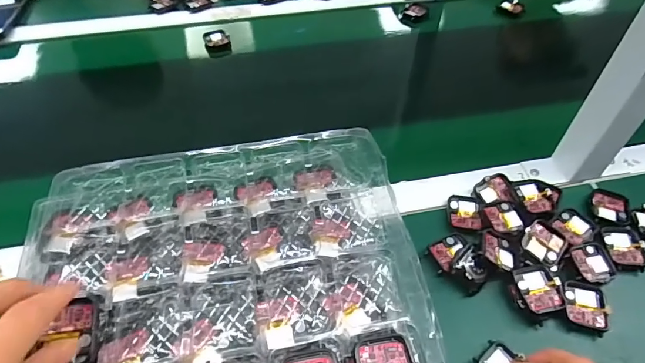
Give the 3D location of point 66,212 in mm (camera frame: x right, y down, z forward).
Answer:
(-203, 24, 334)

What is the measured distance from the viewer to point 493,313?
1.267ft

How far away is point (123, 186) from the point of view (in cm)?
35.0

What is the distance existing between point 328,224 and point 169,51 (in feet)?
2.914

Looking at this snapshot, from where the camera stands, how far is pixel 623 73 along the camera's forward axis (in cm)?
38.4

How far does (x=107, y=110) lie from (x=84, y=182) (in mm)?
805

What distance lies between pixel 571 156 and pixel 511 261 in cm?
15.4

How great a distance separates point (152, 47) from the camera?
40.26 inches

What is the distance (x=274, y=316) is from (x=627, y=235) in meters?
0.369

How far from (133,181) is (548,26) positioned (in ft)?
3.982

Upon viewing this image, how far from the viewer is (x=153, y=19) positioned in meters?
0.714

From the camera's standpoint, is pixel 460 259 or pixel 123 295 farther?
pixel 460 259

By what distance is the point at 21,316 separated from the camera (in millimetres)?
212

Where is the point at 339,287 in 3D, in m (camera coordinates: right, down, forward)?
(0.012, 0.075, 0.298)

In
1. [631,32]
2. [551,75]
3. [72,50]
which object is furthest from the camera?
[551,75]

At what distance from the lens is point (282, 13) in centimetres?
72.2

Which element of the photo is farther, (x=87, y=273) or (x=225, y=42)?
(x=225, y=42)

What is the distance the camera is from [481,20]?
776mm

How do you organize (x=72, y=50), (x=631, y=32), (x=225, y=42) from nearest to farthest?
1. (x=631, y=32)
2. (x=225, y=42)
3. (x=72, y=50)

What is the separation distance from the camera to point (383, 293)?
0.293 metres

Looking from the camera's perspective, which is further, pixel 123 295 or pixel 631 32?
pixel 631 32

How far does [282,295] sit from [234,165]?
0.129 metres

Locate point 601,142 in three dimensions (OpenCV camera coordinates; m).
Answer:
(0.284, -0.040, 0.429)
